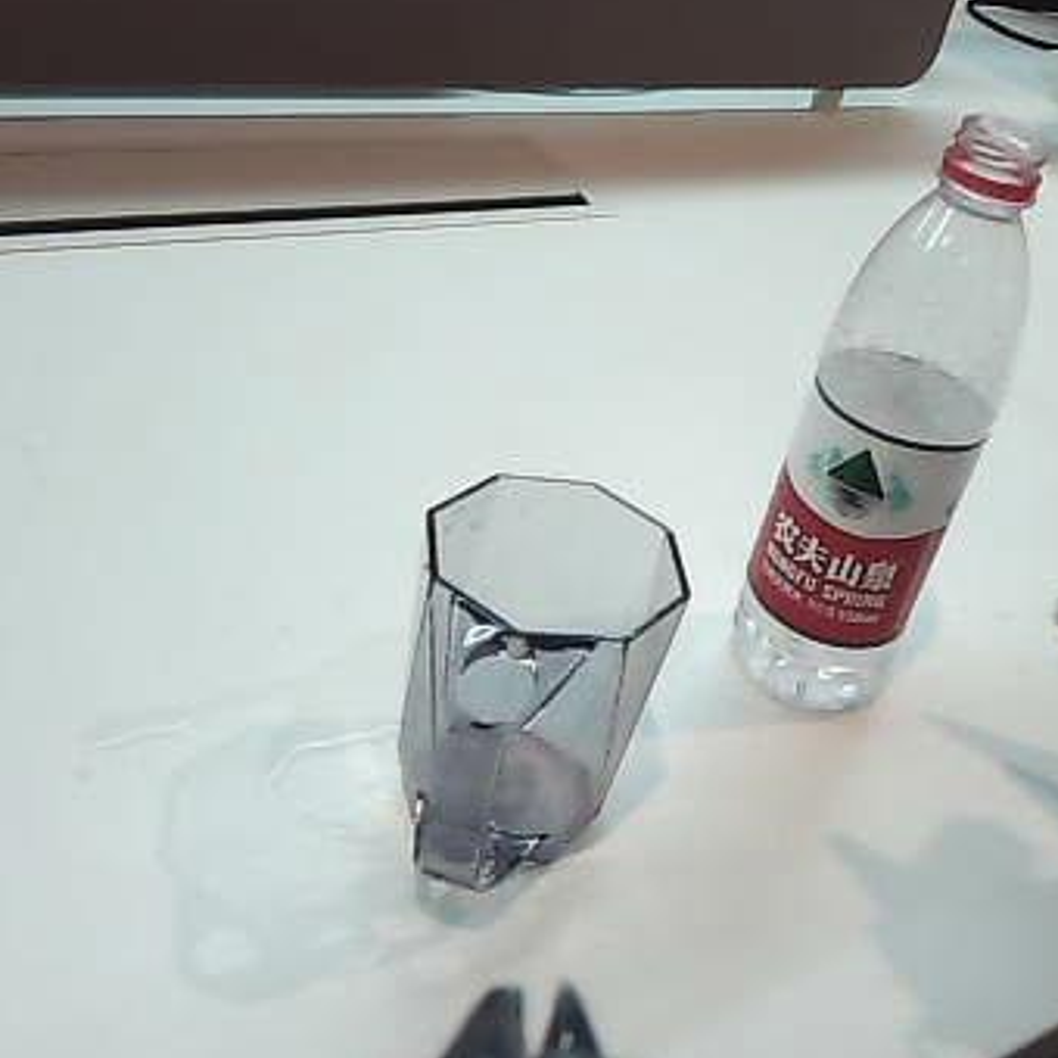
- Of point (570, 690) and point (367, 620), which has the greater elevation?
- point (570, 690)
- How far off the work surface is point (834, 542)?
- approx. 8.1 centimeters
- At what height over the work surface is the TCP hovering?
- approx. 27.1 centimeters
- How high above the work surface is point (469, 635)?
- approx. 9.8 centimeters
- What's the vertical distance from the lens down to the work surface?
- approx. 35.6 centimeters
